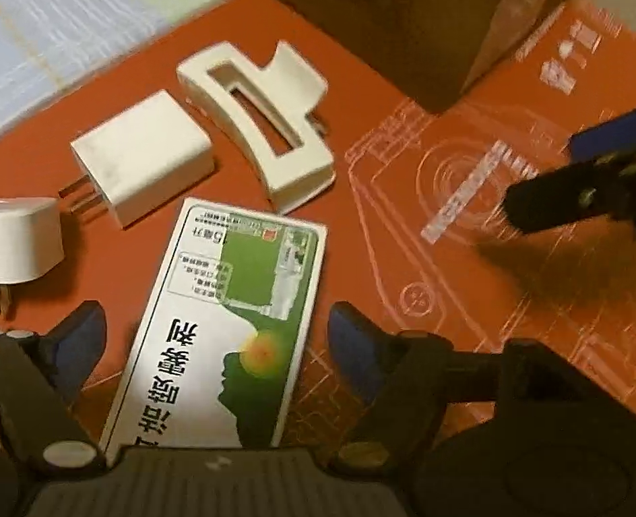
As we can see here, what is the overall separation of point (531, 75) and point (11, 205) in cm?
29.8

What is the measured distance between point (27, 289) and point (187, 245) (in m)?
0.079

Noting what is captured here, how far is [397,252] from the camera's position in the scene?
221 millimetres

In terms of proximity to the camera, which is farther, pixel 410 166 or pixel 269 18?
pixel 269 18

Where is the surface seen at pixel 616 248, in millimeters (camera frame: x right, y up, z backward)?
(165, -1, -240)

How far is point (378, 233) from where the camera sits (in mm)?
224

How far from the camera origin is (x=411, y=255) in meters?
0.221

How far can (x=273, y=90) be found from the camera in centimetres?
21.7

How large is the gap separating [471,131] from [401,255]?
0.088m

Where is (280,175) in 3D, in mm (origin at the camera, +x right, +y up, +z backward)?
(-15, 33, -199)

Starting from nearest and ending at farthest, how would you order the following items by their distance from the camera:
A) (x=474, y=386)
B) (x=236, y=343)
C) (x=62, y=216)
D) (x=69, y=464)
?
(x=69, y=464) → (x=474, y=386) → (x=236, y=343) → (x=62, y=216)

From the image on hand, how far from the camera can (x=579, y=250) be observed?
23.5cm

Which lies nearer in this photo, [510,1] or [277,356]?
[277,356]

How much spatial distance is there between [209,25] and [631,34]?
0.347 metres

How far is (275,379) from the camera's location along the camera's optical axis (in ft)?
0.524

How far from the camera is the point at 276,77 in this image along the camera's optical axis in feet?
0.718

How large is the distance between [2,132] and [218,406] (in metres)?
0.184

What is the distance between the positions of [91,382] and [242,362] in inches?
2.61

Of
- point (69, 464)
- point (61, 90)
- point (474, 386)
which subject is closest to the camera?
point (69, 464)

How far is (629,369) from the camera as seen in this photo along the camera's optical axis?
0.212 m

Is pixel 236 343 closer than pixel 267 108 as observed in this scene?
Yes

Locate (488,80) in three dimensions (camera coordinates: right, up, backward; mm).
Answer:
(106, 101, -277)

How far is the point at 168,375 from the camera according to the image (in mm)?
155
